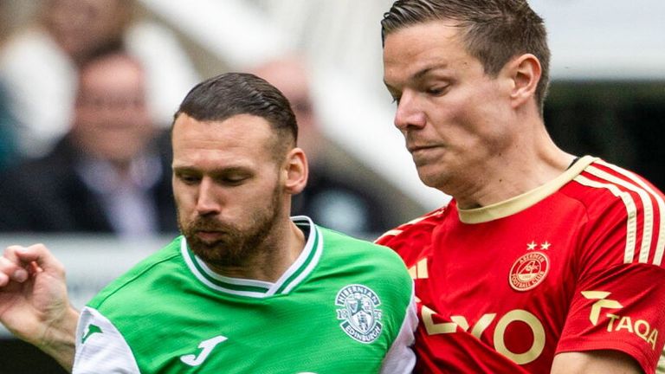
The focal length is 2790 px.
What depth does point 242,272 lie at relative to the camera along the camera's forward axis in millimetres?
7910

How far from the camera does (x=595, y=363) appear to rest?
745 centimetres

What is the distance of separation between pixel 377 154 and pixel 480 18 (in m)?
14.0

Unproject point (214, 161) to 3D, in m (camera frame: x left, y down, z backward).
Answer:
(0.32, -0.07, -7.58)

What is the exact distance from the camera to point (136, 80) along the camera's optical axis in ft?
61.5

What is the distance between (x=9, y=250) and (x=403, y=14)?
52.2 inches

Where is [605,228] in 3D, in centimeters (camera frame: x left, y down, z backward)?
(-74, 11, -760)

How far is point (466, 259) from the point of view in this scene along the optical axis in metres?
8.19

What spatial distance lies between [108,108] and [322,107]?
3546 millimetres

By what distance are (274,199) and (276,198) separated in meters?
0.03

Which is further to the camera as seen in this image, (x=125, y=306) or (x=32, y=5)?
(x=32, y=5)

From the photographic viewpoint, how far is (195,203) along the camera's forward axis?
7.59 meters

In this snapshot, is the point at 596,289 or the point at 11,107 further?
the point at 11,107

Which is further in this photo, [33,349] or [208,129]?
[33,349]

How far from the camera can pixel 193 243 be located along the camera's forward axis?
25.1 feet

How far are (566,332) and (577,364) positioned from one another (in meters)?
0.13

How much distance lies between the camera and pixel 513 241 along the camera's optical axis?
801 cm

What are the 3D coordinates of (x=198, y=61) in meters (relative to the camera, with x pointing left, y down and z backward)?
(1.05, -0.98, -21.87)

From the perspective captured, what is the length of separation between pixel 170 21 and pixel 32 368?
9.72 feet

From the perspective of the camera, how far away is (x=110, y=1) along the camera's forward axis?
19500mm

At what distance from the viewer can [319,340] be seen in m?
7.86
